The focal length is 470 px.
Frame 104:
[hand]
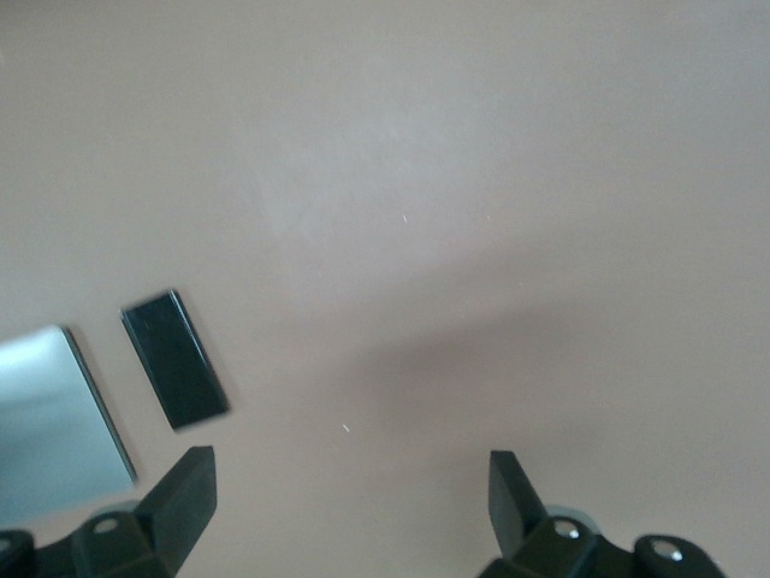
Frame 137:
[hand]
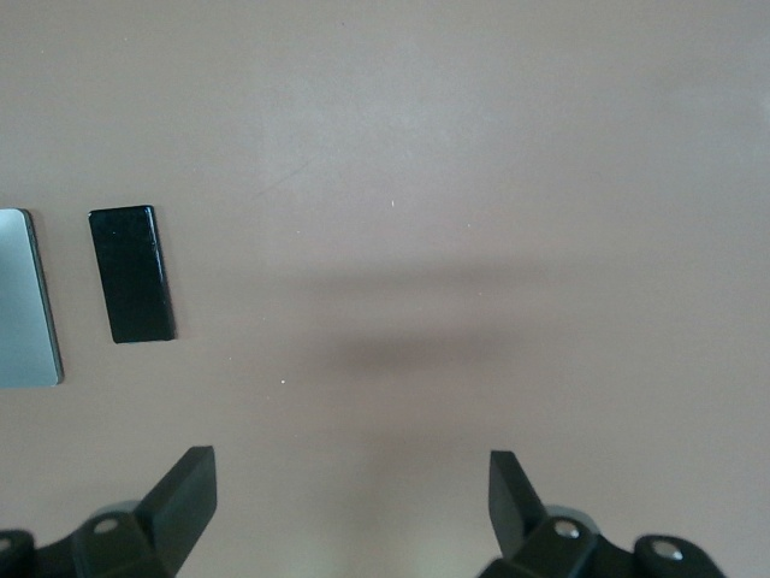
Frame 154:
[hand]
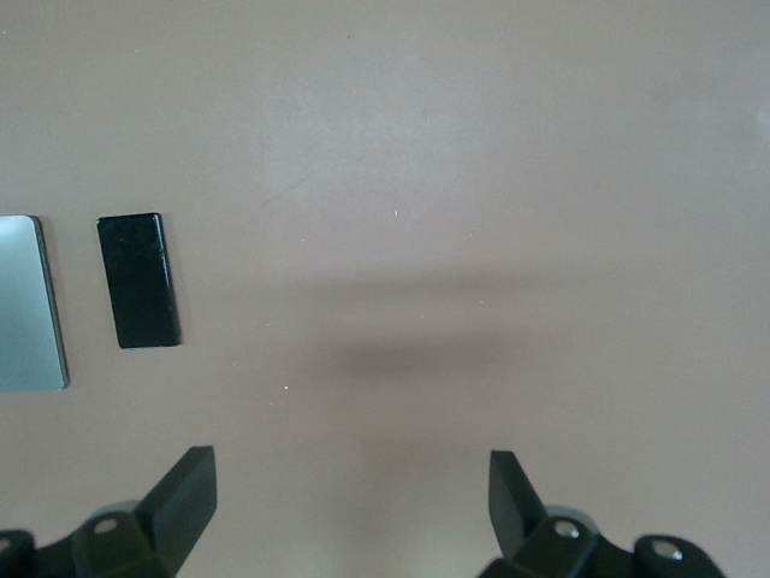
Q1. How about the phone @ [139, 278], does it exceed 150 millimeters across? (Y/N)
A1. N

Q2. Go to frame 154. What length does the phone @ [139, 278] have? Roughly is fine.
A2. About 156 millimeters

